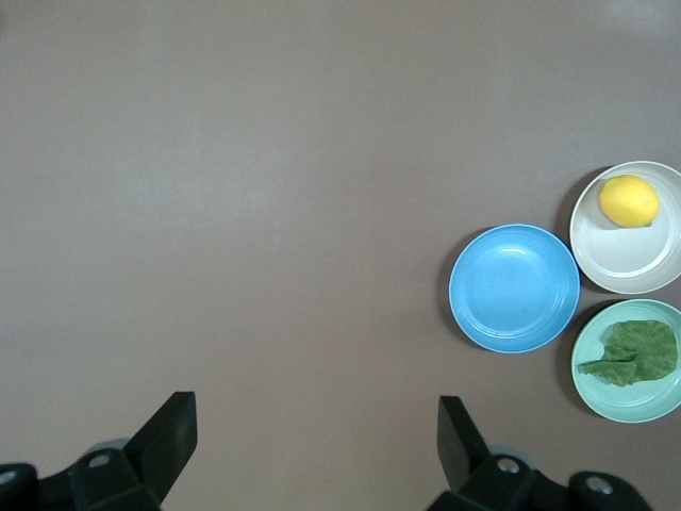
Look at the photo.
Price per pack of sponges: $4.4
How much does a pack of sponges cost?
A pack of sponges costs $4.4.
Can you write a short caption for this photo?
A robot gripper reaches over a plain surface with three plates, two of them holding food.
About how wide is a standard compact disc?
A standard compact disc is about 12 centimetres across.
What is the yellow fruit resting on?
A white plate
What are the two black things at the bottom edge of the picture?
They look like the fingers of a robot gripper.
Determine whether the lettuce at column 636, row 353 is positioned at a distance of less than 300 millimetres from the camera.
No
